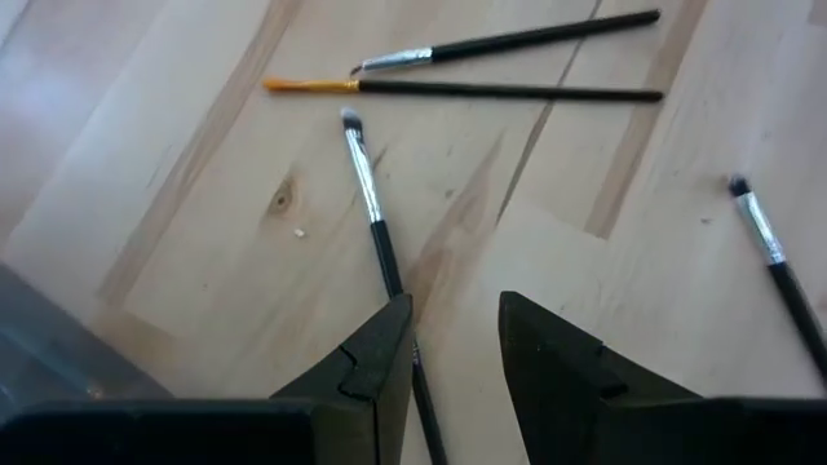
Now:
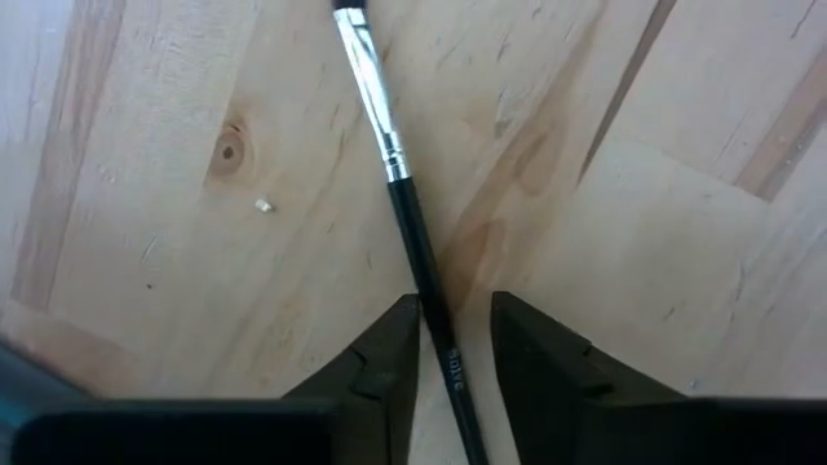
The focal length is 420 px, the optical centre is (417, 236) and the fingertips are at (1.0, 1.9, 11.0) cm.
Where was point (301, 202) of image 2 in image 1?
[324, 231]
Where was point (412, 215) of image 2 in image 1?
[385, 245]
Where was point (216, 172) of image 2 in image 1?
[271, 211]
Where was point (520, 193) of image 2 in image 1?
[461, 231]
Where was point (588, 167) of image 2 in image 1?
[501, 217]
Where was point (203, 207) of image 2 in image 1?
[258, 233]
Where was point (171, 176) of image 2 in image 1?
[241, 212]
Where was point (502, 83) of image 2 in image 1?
[450, 168]
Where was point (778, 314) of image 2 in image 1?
[625, 310]
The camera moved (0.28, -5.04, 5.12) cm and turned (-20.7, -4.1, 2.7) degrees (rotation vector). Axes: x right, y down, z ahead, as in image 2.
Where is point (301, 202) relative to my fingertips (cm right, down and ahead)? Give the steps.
Same point in image 1: (324, 231)
Lens distortion: small
Without the rotation = (324, 231) rotated by (20.7, 4.1, -2.7) degrees = (346, 77)
Parallax in y = 77 - 202 = -125 px
Pixels from centre = 77 - 236 = -159 px
Depth = (focal length × move down - pixels from centre × move ahead) / parallax = (420 × (-5.04) - (-159) × 5.12) / (-125) = (-2116.8 - (-814.08)) / (-125) = -1302.72 / (-125) = 10.4 cm
Right of the camera = (x - centre x) × depth / focal length = (301 - 417) × 10.4 / 420 = -2.9 cm
Down from the camera = (y - centre y) × depth / focal length = (202 - 236) × 10.4 / 420 = -0.8 cm
From the fingertips = (right, down, depth) - fingertips = (-2.9, -0.8, 10.4) - (1.0, 1.9, 11.0) = (-3.9, -2.7, -0.6) cm
Between the fingers? no
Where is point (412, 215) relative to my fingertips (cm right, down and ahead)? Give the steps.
Same point in image 1: (385, 245)
Lens distortion: small
Without the rotation = (385, 245) rotated by (20.7, 4.1, -2.7) degrees = (411, 89)
Parallax in y = 89 - 215 = -126 px
Pixels from centre = 89 - 236 = -147 px
Depth = (focal length × move down - pixels from centre × move ahead) / parallax = (420 × (-5.04) - (-147) × 5.12) / (-126) = (-2116.8 - (-752.64)) / (-126) = -1364.16 / (-126) = 10.8 cm
Right of the camera = (x - centre x) × depth / focal length = (412 - 417) × 10.8 / 420 = -0.1 cm
Down from the camera = (y - centre y) × depth / focal length = (215 - 236) × 10.8 / 420 = -0.5 cm
From the fingertips = (right, down, depth) - fingertips = (-0.1, -0.5, 10.8) - (1.0, 1.9, 11.0) = (-1.1, -2.4, -0.2) cm
Between the fingers? no
